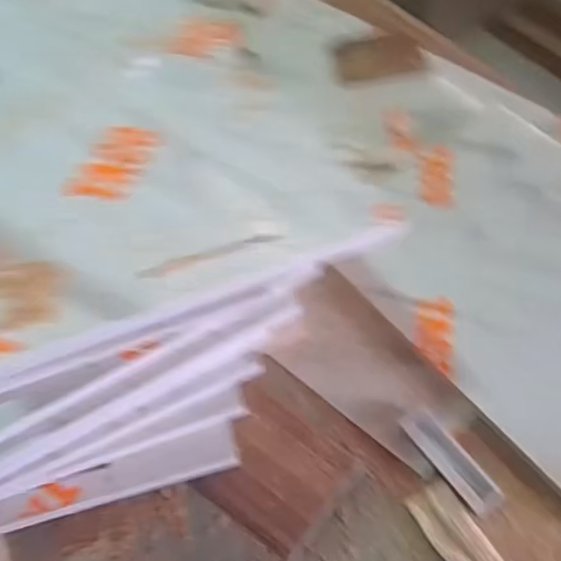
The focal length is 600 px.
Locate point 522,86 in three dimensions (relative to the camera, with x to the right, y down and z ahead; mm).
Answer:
(931, -746, 2295)

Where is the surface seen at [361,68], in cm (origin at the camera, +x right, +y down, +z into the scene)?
(14.2, -36.9, 105.9)

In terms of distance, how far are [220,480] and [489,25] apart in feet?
7.412

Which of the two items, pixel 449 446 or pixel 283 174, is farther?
pixel 449 446

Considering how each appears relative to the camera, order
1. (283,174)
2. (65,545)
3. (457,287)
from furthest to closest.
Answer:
(457,287)
(65,545)
(283,174)

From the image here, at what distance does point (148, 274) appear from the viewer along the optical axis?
0.483m

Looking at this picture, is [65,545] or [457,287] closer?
[65,545]

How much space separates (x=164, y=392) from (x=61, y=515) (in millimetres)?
170

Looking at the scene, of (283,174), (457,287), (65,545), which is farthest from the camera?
(457,287)

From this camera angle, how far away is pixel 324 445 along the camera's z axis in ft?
2.241

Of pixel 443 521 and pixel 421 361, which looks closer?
pixel 443 521

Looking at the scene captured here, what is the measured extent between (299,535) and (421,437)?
175 mm

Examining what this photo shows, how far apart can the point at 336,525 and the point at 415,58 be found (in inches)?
32.44

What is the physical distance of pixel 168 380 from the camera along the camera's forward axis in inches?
25.04

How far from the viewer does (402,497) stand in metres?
0.639

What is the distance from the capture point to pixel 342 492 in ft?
2.147

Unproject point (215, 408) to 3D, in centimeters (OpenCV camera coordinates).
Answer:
(-7.3, 14.3, 66.4)

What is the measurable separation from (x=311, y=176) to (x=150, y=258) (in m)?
0.186

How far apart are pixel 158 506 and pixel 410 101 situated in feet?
2.352

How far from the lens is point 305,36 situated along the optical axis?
3.756ft

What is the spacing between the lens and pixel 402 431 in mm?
677

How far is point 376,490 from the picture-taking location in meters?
0.648

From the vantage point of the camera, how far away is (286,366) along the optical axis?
2.428 feet
